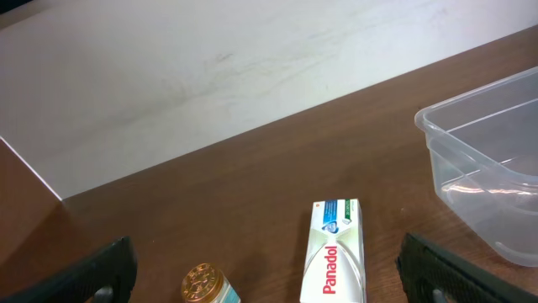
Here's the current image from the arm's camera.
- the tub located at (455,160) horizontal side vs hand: right
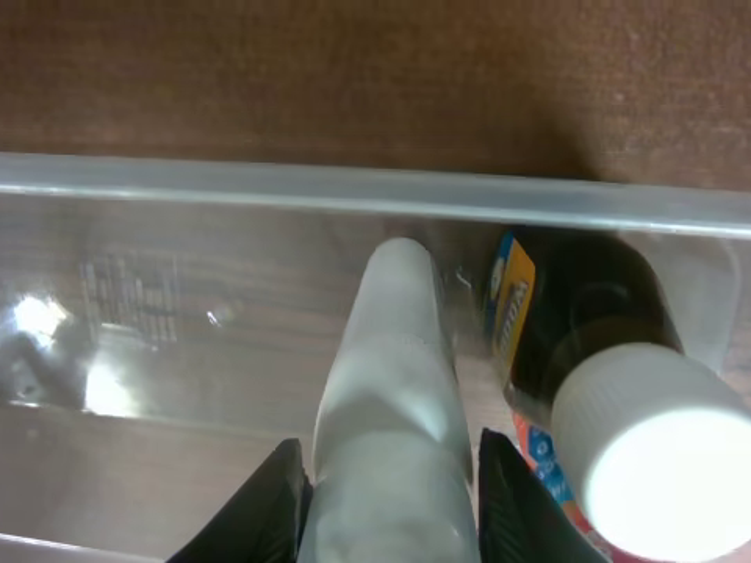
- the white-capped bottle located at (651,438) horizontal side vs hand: right
